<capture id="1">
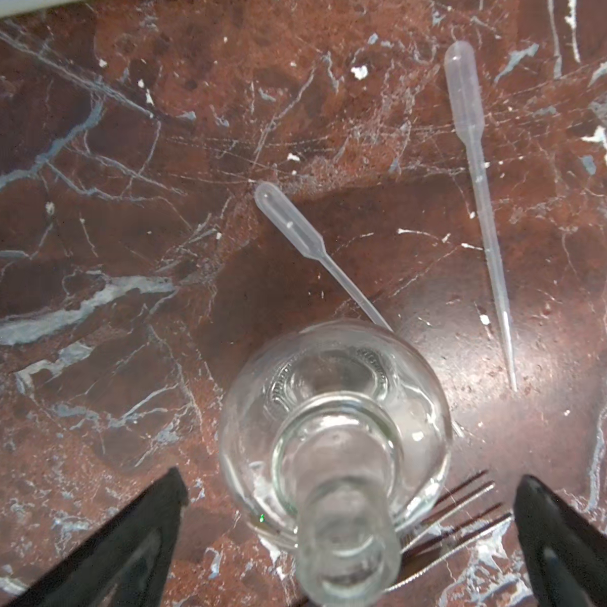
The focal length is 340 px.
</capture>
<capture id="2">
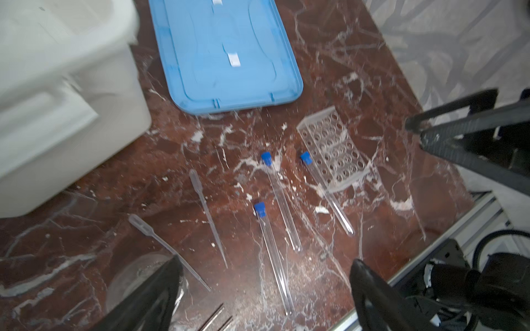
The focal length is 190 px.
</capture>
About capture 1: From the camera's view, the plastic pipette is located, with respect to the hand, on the right.
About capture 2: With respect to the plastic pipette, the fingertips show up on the right side of the frame.
